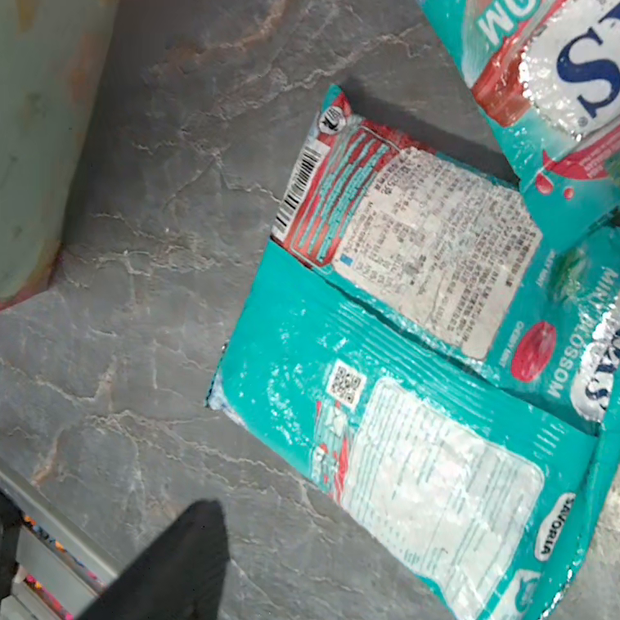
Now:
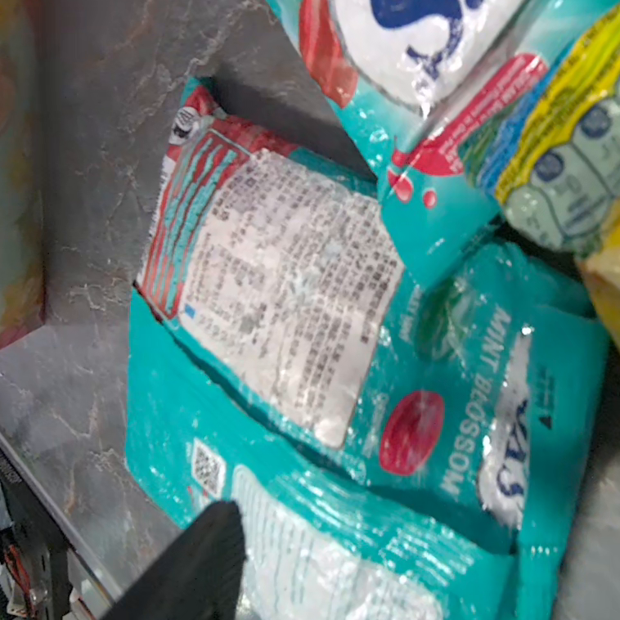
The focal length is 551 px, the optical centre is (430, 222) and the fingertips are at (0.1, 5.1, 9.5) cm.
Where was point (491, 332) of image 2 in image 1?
[601, 284]
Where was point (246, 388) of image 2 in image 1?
[400, 317]
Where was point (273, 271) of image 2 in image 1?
[433, 233]
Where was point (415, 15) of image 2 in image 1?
[589, 77]
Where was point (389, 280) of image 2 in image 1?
[530, 245]
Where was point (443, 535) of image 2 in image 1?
[551, 422]
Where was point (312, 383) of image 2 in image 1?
[464, 313]
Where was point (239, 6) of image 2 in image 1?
[378, 38]
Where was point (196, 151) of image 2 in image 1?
[352, 141]
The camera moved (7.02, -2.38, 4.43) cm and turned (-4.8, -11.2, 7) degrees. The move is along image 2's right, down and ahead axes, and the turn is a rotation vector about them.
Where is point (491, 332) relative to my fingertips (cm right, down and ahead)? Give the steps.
Match in image 1: (601, 284)
Lens distortion: small
With the camera's turn undone = (601, 284) rotated by (4.8, 11.2, -7) degrees = (731, 211)
Shift in x = 731 - 491 = 240 px
Pixels from centre = 731 - 430 = 301 px
Depth = (focal length · move right - pixels from centre · move ahead) / shift = (551 · 7.02 - 301 · 4.43) / 240 = (3868.02 - 1333.43) / 240 = 2534.59 / 240 = 10.6 cm
Right of the camera = (x - centre x) · depth / focal length = (491 - 430) · 10.6 / 551 = 1.2 cm
Down from the camera = (y - centre y) · depth / focal length = (332 - 222) · 10.6 / 551 = 2.1 cm
Offset = (right, down, depth) - fingertips = (1.2, 2.1, 10.6) - (0.1, 5.1, 9.5) = (1.1, -3.0, 1.1) cm
Would closing now pinch that exact spot? no
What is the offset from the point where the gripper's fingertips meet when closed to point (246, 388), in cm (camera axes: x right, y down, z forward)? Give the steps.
Match in image 1: (400, 317)
Lens distortion: small
With the camera's turn undone = (400, 317) rotated by (4.8, 11.2, -7) degrees = (517, 267)
Shift in x = 517 - 246 = 271 px
Pixels from centre = 517 - 430 = 87 px
Depth = (focal length · move right - pixels from centre · move ahead) / shift = (551 · 7.02 - 87 · 4.43) / 271 = (3868.02 - 385.41) / 271 = 3482.61 / 271 = 12.9 cm
Right of the camera ≈ -4.3 cm
Down from the camera ≈ 3.6 cm
Offset = (right, down, depth) - fingertips = (-4.3, 3.6, 12.9) - (0.1, 5.1, 9.5) = (-4.4, -1.5, 3.4) cm
Would closing now pinch that exact spot? no
